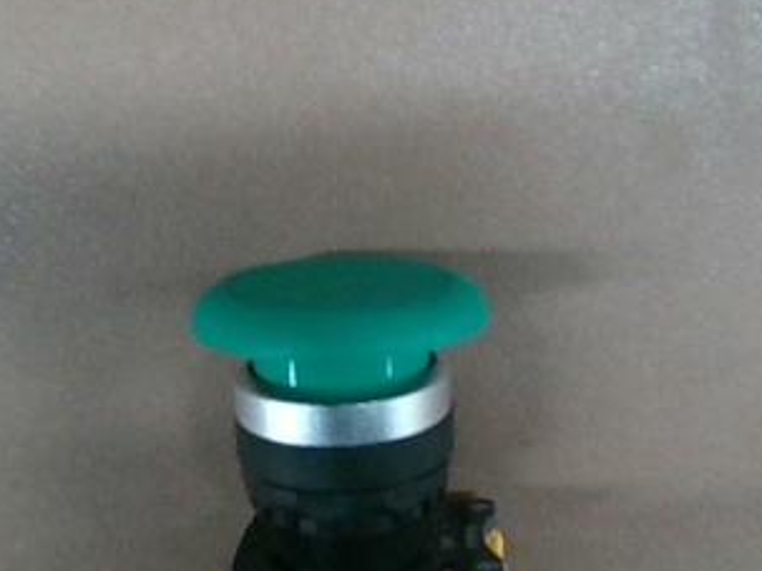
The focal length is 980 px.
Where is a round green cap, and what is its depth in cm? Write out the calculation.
Location: (335, 325)
Edges: (192, 328), (481, 328)
Apparent size = 481 - 192 = 289 px
Physical size ~ 3.8 cm
Depth = focal length * physical size / apparent size = 980 * 3.8 / 289 = 12.9 cm
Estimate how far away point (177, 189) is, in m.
0.147
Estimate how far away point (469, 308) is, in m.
0.131
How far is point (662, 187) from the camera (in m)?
0.146
